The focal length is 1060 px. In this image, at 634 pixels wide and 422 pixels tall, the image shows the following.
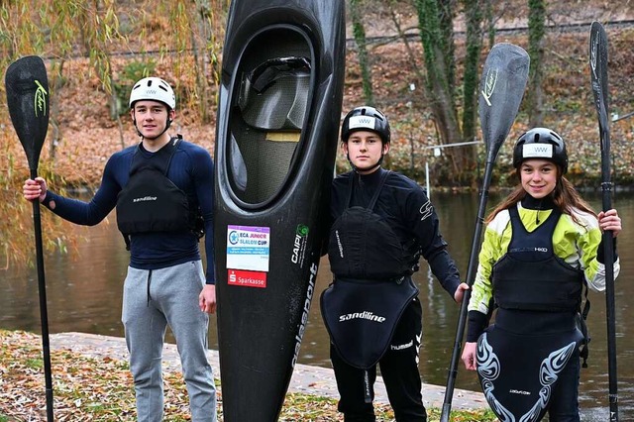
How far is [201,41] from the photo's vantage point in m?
7.35

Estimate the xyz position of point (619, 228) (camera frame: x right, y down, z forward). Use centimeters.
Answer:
(119, 7, 415)

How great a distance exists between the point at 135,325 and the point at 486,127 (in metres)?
1.93

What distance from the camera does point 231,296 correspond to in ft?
16.4

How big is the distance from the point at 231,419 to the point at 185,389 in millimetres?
1785

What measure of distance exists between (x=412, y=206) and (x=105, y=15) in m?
3.24

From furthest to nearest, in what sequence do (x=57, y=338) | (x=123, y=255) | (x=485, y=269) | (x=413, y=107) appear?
(x=413, y=107)
(x=123, y=255)
(x=57, y=338)
(x=485, y=269)

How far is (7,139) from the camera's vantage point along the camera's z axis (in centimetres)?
748

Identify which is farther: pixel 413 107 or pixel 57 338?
pixel 413 107

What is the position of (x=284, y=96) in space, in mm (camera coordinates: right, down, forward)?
(-162, -575, 5324)

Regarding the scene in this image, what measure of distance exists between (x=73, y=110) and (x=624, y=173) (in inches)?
565

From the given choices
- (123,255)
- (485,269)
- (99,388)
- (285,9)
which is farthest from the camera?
(123,255)

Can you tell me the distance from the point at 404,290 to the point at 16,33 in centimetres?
366

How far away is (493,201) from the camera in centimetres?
1964

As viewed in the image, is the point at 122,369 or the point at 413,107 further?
the point at 413,107

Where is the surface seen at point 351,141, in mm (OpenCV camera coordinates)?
(150, -307, 4664)

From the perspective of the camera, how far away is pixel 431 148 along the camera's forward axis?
74.3ft

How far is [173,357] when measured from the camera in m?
7.99

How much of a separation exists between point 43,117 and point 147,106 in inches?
31.2

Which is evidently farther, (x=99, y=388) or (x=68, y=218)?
(x=99, y=388)

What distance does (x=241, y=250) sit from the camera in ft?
16.4

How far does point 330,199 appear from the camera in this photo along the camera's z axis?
16.0ft

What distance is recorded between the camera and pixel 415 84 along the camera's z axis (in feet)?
90.4
